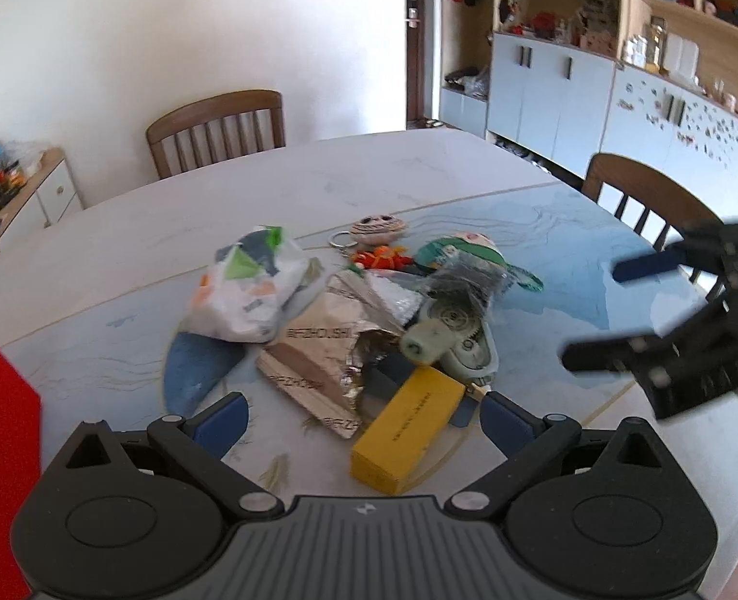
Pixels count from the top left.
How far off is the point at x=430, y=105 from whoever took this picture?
about 2.818 m
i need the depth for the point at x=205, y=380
about 0.241 m
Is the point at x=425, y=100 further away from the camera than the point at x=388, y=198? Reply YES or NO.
YES
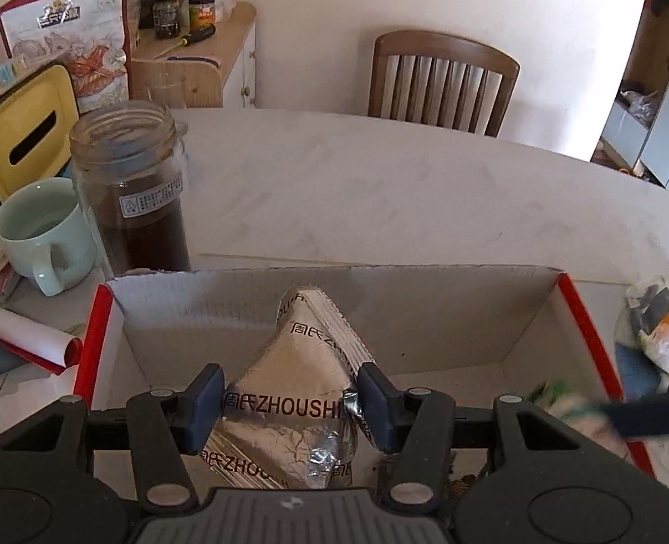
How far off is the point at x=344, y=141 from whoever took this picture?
about 0.537 m
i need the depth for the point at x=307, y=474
about 0.131 m
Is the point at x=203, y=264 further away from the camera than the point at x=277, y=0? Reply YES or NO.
NO
